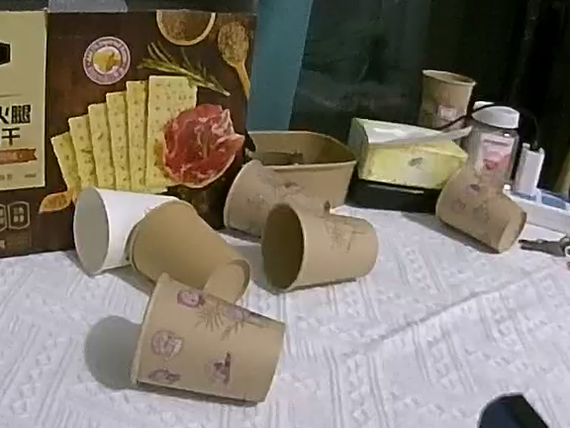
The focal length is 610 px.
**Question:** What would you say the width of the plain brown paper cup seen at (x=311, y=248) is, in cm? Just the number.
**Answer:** 6.0

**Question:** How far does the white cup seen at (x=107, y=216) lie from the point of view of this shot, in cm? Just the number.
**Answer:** 47.8

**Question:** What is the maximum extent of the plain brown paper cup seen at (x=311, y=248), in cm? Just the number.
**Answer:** 9.9

